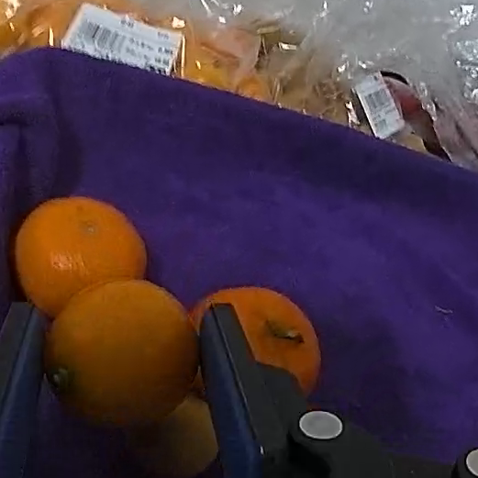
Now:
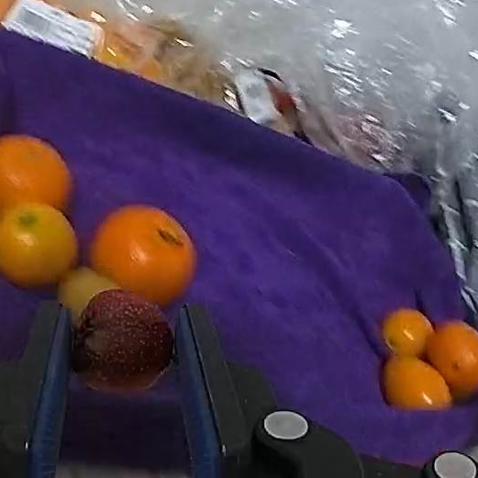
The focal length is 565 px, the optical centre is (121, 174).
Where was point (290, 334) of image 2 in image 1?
[442, 426]
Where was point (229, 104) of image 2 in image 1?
[349, 118]
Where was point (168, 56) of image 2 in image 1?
[270, 65]
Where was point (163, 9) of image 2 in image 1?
[259, 7]
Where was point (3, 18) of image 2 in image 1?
[61, 35]
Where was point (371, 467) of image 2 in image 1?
on the gripper
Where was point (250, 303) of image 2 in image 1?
[392, 390]
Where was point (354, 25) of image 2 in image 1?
out of view
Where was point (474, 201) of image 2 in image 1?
out of view
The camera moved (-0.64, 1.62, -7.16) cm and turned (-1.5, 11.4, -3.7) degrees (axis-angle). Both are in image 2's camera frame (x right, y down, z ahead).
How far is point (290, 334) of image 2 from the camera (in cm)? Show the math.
In image 1: (442, 426)
Lens distortion: too large to triangulate
Depth by eye ≈ 26.6 cm
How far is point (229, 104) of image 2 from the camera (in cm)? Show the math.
In image 1: (349, 118)
Lens distortion: too large to triangulate
Depth by eye ≈ 38.7 cm
